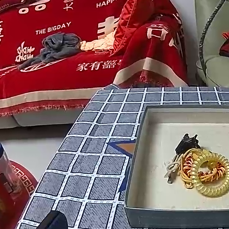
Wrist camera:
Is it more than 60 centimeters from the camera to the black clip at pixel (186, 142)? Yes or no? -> No
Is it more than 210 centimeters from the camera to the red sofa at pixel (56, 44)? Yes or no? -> No
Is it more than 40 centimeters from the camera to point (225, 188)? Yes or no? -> No
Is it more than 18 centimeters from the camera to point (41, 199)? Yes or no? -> Yes
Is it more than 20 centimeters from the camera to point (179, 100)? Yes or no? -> Yes
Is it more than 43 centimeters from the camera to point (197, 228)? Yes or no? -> No
